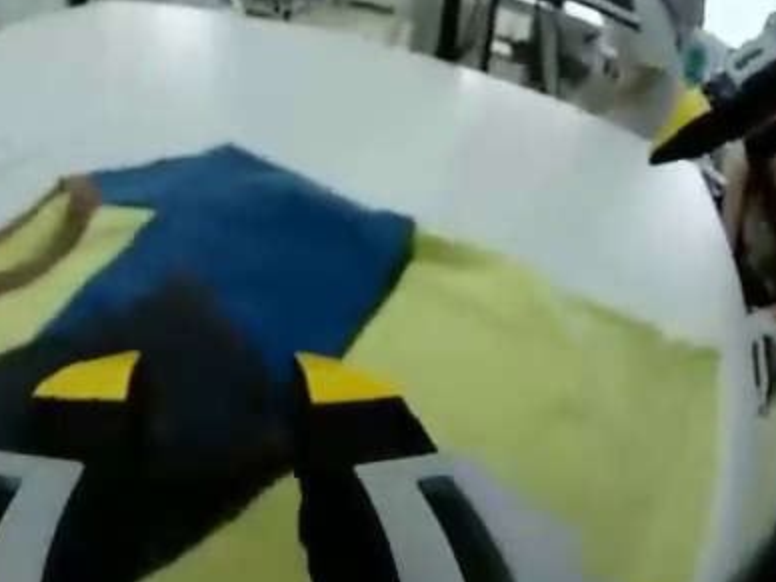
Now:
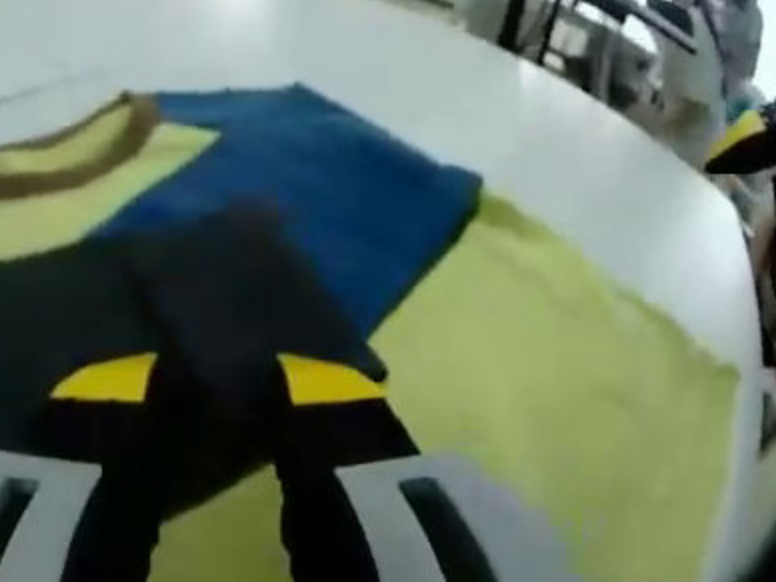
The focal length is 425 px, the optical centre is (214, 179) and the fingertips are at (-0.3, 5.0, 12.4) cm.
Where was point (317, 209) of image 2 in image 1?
[249, 276]
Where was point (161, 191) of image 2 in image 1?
[101, 280]
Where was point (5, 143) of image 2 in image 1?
out of view
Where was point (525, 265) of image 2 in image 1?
[463, 296]
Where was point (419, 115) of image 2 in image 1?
[354, 152]
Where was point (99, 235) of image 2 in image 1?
[49, 330]
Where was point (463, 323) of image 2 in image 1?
[401, 368]
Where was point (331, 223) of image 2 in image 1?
[263, 289]
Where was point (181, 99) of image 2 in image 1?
[117, 176]
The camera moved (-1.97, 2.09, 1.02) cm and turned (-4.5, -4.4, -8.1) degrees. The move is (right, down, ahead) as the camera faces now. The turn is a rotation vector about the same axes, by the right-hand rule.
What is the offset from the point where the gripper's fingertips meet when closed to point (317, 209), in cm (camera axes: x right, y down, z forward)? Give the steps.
In image 1: (249, 276)
Lens distortion: small
With the camera's turn undone = (249, 276) rotated by (4.5, 4.4, 8.1) degrees = (270, 248)
Shift in x = 270 - 317 = -47 px
Pixels from centre = 270 - 214 = 56 px
Depth = (focal length * move right - pixels from centre * move ahead) / shift = (425 * (-1.97) - 56 * 1.02) / (-47) = (-837.25 - 57.12) / (-47) = -894.37 / (-47) = 19.0 cm
Right of the camera = (x - centre x) * depth / focal length = (317 - 214) * 19.0 / 425 = 4.6 cm
Down from the camera = (y - centre y) * depth / focal length = (209 - 179) * 19.0 / 425 = 1.3 cm
Offset = (right, down, depth) - fingertips = (4.6, 1.3, 19.0) - (-0.3, 5.0, 12.4) = (4.9, -3.7, 6.6) cm
Would closing now pinch that exact spot? no
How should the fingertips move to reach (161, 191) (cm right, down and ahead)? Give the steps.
In image 1: (101, 280)
Lens distortion: too large to triangulate
Depth ~ 19.6 cm
Right of the camera = (x - centre x) * depth / focal length = (161 - 214) * 19.6 / 425 = -2.4 cm
Down from the camera = (y - centre y) * depth / focal length = (191 - 179) * 19.6 / 425 = 0.6 cm
Offset = (right, down, depth) - fingertips = (-2.4, 0.6, 19.6) - (-0.3, 5.0, 12.4) = (-2.1, -4.4, 7.2) cm
Would closing now pinch that exact spot? no
